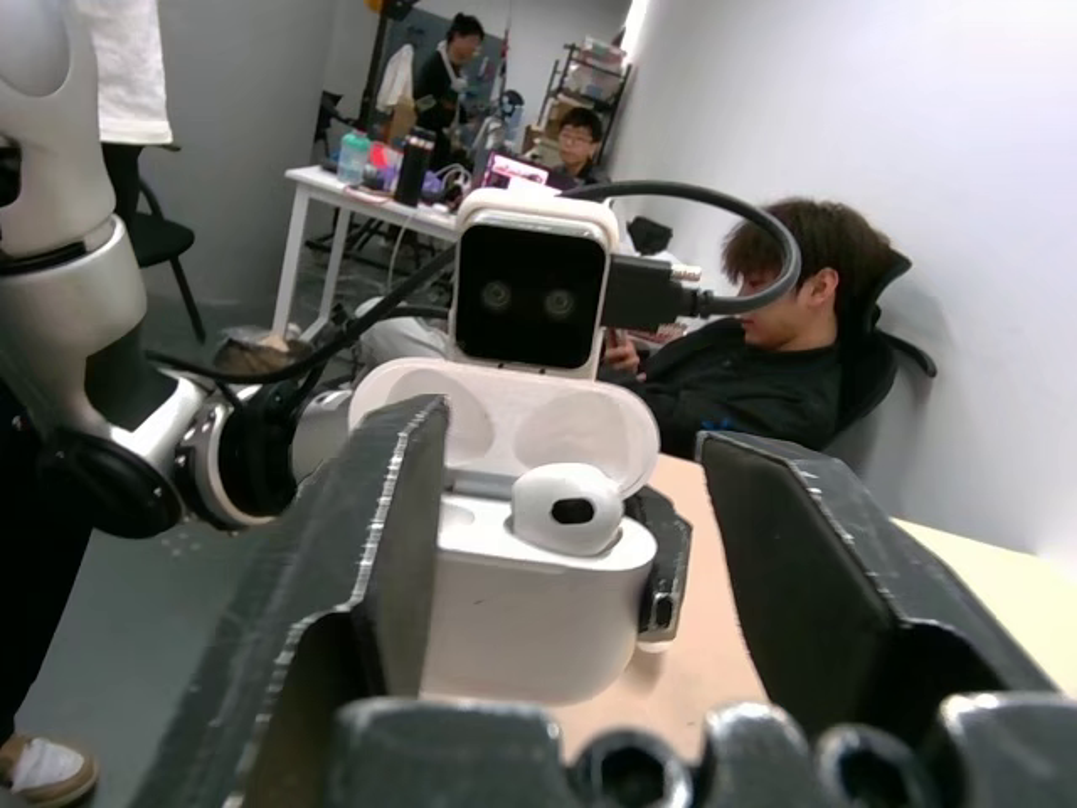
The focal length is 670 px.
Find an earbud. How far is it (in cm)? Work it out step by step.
Position in the image: (566, 504)
Opposite edges: (512, 509), (621, 509)
Span in pixels = 621 − 512 = 109 px
Actual span ≈ 2.0 cm
Distance = focal length × actual span ÷ span in pixels = 670 × 2.0 ÷ 109 = 12.3 cm
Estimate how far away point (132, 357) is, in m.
0.314
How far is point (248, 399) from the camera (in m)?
0.308
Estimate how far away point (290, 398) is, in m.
0.306
